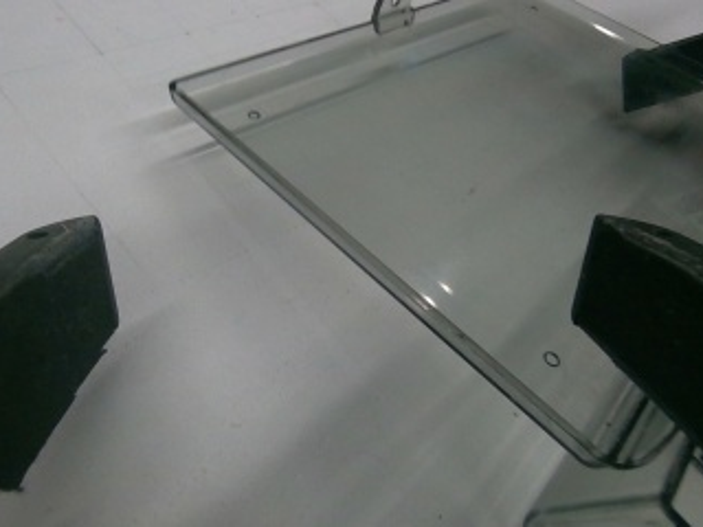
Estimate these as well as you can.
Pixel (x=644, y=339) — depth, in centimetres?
roughly 7.3 centimetres
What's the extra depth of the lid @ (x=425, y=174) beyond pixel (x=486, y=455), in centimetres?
roughly 4.4 centimetres
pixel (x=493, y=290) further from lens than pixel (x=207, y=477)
yes
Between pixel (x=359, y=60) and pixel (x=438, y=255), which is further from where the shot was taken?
pixel (x=359, y=60)
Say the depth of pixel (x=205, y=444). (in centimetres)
roughly 9.6 centimetres
